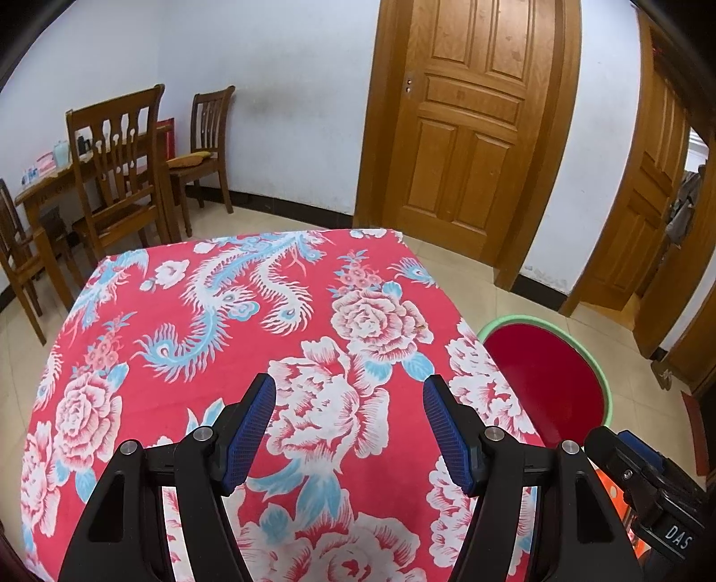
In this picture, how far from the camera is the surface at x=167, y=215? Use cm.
The surface at x=167, y=215 sits about 114.7 cm away.
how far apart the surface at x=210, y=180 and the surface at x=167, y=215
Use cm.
That's roughly 79.4 cm.
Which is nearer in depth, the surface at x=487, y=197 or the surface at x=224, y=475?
It looks like the surface at x=224, y=475 is nearer.
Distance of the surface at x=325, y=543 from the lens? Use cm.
Estimated at 14.2 cm.
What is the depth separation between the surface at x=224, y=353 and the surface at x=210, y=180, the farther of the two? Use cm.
By about 149.6 cm.
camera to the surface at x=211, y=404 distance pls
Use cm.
Its depth is about 21.4 cm.
